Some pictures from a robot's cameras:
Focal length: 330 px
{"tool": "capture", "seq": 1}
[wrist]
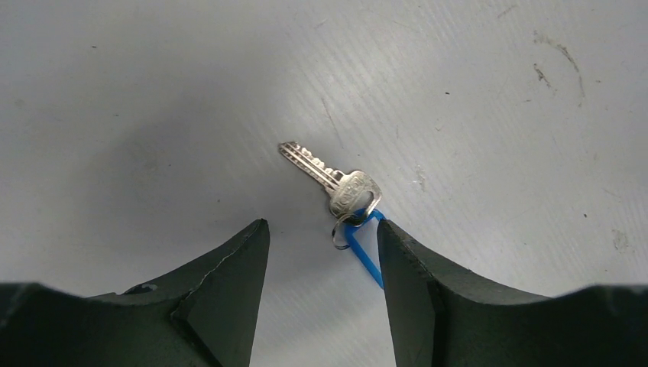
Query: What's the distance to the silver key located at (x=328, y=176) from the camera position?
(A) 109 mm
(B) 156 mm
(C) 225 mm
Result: (B) 156 mm
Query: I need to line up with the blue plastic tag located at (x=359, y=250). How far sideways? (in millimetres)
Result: right 17 mm
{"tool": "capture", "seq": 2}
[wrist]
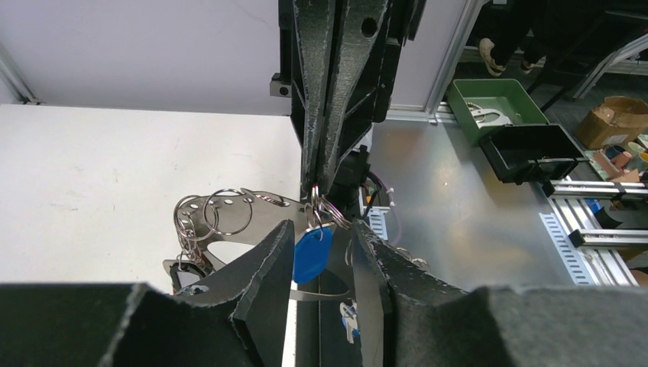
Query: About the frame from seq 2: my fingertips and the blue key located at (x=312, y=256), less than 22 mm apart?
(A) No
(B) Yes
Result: (A) No
